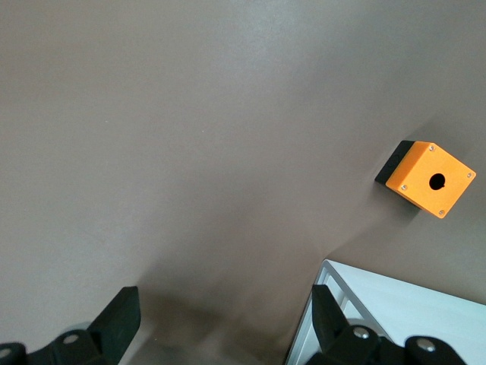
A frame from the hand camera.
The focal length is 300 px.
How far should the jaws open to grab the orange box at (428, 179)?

approx. 8.5 centimetres

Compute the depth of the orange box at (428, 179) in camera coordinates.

approx. 36.7 centimetres

